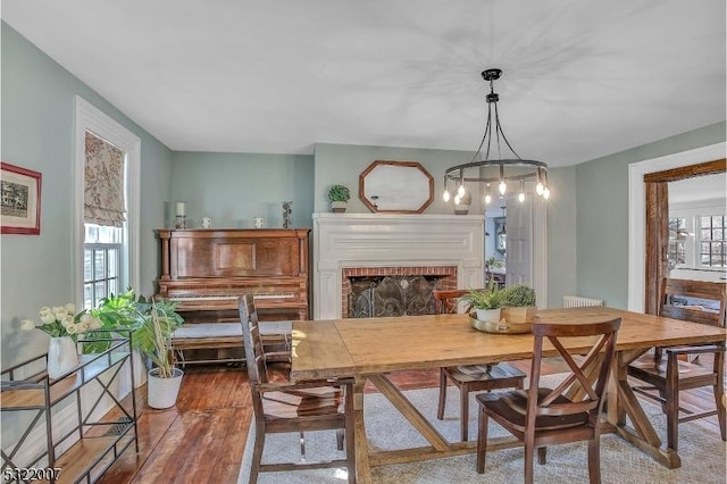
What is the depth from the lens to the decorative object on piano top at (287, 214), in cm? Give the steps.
Edge pixels: (287, 201), (287, 228)
Physical span across the view ≈ 32.7 cm
Span in the image = 228 - 201 = 27 px
Focal length ≈ 400 px
Distance = focal length · physical span / span in the image = 400 · 32.7 / 27 = 484.4 cm
